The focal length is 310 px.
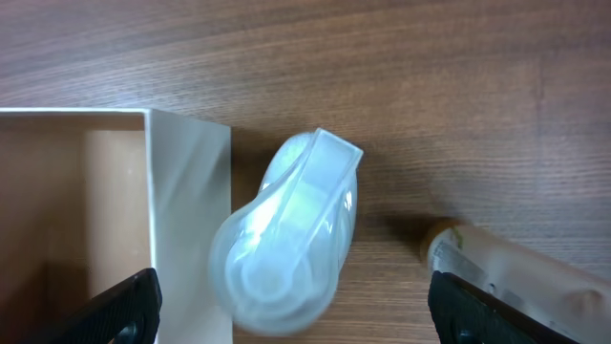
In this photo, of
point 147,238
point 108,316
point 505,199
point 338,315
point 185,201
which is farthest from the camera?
point 147,238

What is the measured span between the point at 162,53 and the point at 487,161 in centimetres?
26.9

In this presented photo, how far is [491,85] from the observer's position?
220 millimetres

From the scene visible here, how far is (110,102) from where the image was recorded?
0.874 ft

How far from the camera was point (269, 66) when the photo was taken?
243 mm

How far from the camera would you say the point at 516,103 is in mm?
218

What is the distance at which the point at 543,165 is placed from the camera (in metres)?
0.217

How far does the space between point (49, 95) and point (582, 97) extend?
1.399 ft

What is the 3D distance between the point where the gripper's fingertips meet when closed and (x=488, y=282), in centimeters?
8.7

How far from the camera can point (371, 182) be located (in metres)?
0.236

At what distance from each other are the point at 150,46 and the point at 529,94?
0.968 ft

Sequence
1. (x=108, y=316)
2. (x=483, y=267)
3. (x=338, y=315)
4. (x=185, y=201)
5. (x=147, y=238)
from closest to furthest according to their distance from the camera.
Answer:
(x=108, y=316) < (x=483, y=267) < (x=185, y=201) < (x=338, y=315) < (x=147, y=238)

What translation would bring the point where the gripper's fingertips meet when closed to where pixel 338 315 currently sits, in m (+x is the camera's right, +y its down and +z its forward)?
(0.029, 0.080, 0.150)

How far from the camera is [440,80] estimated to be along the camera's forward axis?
8.85 inches

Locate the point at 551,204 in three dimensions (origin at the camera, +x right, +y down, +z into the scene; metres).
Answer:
(0.177, 0.024, 0.218)

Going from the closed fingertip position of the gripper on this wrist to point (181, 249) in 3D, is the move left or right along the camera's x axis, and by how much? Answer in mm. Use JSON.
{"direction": "left", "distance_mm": 68}

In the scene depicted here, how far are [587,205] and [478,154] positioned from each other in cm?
8.1

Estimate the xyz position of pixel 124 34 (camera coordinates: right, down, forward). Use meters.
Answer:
(-0.152, -0.116, 0.261)

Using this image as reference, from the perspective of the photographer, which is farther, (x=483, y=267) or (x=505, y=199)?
(x=505, y=199)

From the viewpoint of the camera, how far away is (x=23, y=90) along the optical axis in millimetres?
279

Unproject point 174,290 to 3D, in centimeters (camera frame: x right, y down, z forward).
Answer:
(-7.0, 6.5, 16.7)

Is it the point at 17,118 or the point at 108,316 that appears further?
the point at 17,118

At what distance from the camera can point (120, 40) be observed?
0.859 feet

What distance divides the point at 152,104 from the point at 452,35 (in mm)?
242

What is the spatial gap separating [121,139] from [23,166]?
0.284ft

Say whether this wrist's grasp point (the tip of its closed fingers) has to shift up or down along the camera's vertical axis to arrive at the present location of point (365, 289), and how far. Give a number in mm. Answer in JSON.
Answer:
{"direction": "down", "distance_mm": 57}

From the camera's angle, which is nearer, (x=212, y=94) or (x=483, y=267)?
(x=483, y=267)
